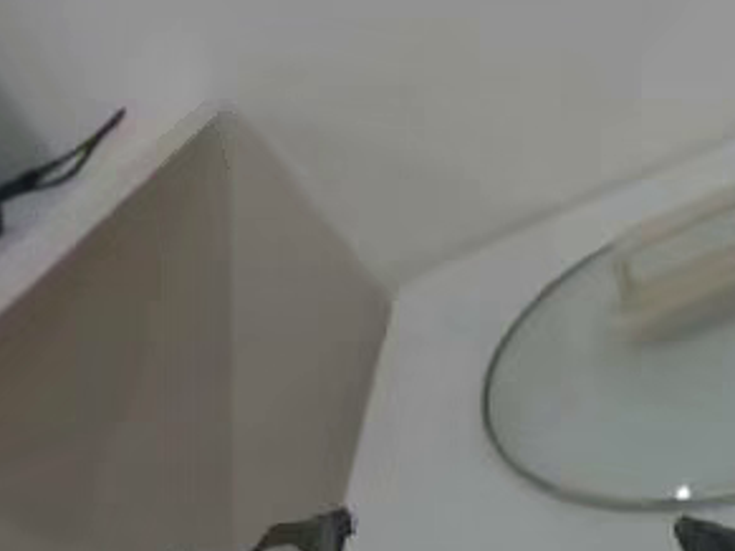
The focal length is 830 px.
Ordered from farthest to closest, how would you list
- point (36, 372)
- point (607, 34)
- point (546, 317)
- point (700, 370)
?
1. point (36, 372)
2. point (607, 34)
3. point (546, 317)
4. point (700, 370)

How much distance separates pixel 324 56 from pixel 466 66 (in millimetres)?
107

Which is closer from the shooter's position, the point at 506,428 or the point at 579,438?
the point at 579,438

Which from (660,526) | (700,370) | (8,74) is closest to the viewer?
(660,526)

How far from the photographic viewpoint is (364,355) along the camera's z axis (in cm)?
76.2

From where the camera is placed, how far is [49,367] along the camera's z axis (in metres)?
0.816

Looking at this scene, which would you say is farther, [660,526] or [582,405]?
[582,405]

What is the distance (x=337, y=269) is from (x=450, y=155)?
142 mm

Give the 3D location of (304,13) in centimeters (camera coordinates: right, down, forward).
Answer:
(-4.4, -19.1, 63.5)

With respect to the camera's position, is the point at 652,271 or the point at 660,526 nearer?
the point at 660,526

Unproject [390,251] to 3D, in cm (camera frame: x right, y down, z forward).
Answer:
(2.1, -2.0, 71.1)

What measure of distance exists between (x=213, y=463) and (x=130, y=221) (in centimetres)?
26.1

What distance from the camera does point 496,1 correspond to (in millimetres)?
609

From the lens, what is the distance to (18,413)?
0.847 meters

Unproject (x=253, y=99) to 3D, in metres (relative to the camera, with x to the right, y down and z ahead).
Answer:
(-0.085, -0.135, 0.670)

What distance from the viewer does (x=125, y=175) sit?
1.756 ft

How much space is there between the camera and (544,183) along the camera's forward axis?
0.664m

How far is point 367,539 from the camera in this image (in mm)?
422

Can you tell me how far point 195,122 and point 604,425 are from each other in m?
0.385

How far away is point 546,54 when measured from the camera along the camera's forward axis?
2.031 ft

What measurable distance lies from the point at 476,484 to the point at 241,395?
424 mm

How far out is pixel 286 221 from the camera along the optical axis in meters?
0.714

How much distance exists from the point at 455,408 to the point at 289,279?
287 mm
